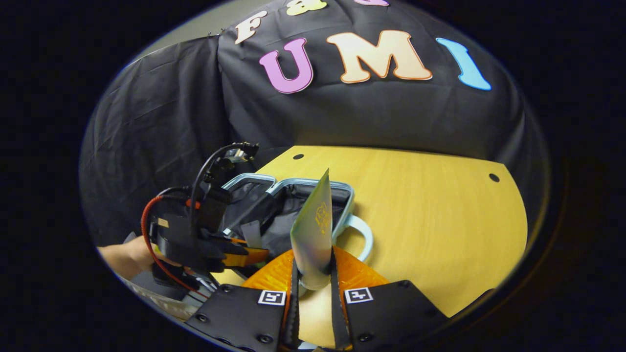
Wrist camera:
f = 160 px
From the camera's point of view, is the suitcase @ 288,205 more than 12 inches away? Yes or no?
Yes
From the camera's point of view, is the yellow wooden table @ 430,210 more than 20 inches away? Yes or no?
No
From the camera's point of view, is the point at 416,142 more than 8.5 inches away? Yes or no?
Yes
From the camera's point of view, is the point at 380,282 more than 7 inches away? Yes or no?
No
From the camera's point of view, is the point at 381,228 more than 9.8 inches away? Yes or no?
Yes
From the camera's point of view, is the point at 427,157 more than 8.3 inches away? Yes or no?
Yes
